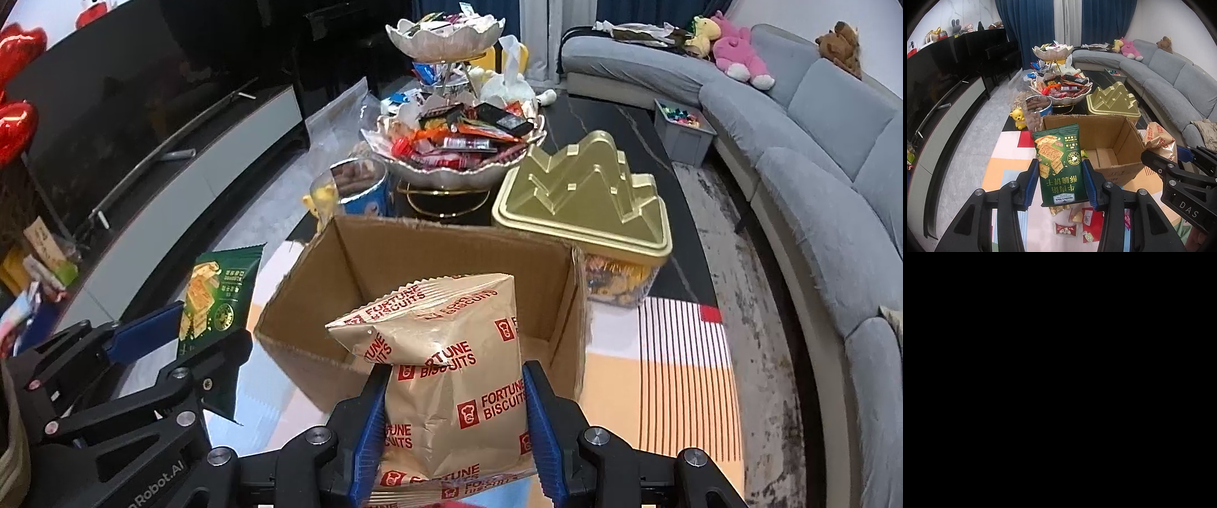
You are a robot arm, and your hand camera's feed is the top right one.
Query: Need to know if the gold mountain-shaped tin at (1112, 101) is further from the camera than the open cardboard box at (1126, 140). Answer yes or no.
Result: Yes
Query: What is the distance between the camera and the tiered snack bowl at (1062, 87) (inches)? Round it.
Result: 18
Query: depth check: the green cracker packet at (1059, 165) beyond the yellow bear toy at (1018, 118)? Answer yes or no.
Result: No
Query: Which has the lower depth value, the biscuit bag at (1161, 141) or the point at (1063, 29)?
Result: biscuit bag at (1161, 141)
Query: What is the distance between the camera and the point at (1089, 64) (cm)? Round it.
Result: 159
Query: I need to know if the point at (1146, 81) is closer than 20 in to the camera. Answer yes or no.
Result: No
